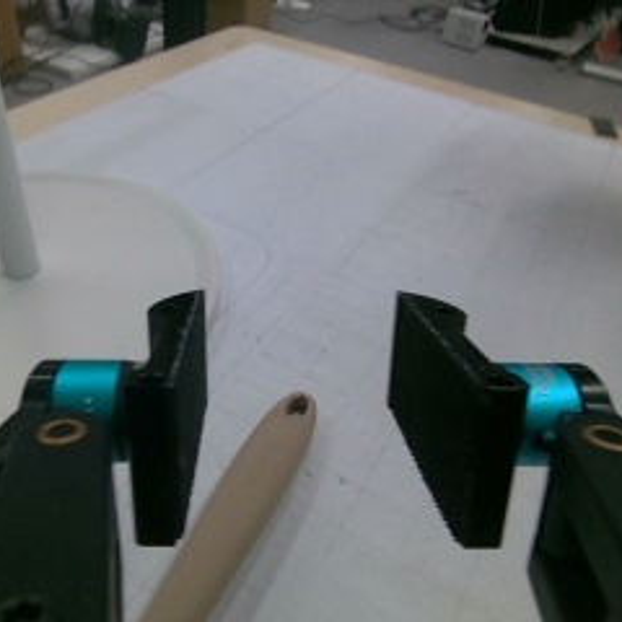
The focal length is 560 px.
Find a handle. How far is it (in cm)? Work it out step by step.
Location: (260, 472)
Opposite edges: (211, 498), (262, 529)
Size in the image = sqrt((262 - 211)**2 + (529 - 498)**2) = 60 px
True size ~ 2.1 cm
Distance from the camera = focal length * true size / size in the image = 560 * 2.1 / 60 = 19.6 cm
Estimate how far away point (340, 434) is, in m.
0.25
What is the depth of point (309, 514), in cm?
21.7
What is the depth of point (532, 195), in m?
0.42
